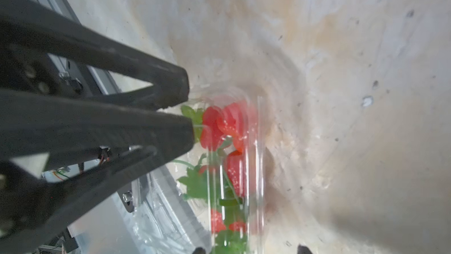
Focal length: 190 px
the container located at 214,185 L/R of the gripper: left
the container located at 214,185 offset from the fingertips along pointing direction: 0.024 m
